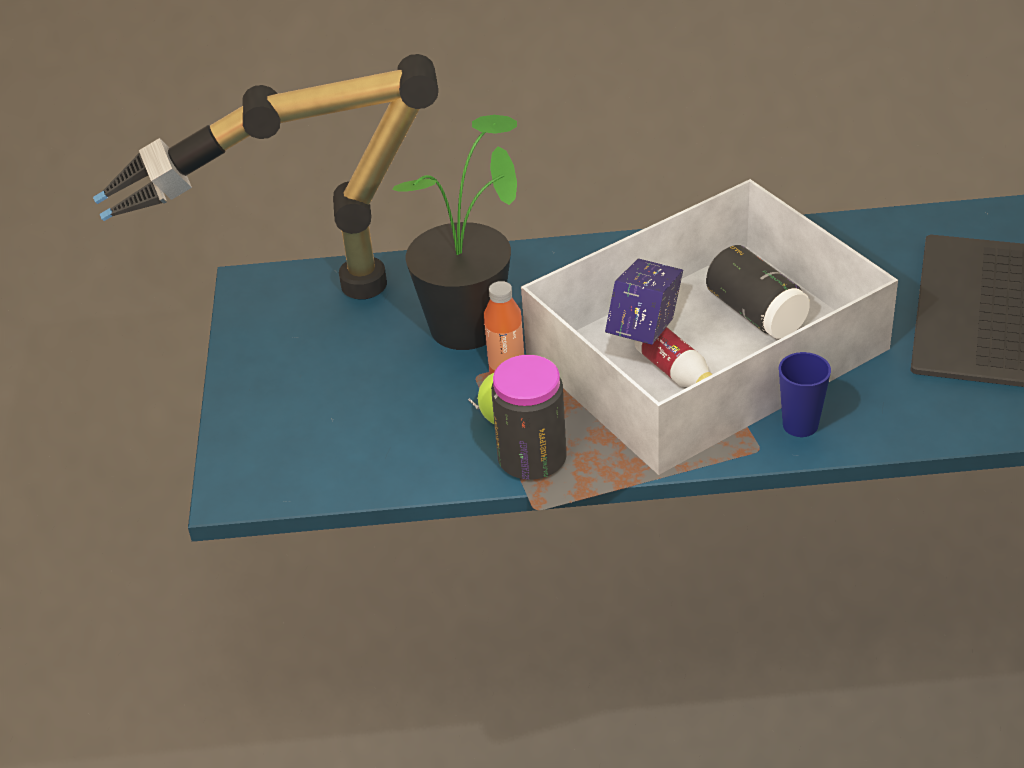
Say which is nearer to the lens: the jar @ [757, 291] or point [581, 103].
the jar @ [757, 291]
Depth of the bottle @ [675, 358] from the viewer?
7.1 feet
Need to know if point [110, 410] is further from the camera than point [658, 227]. Reply YES or NO.
YES
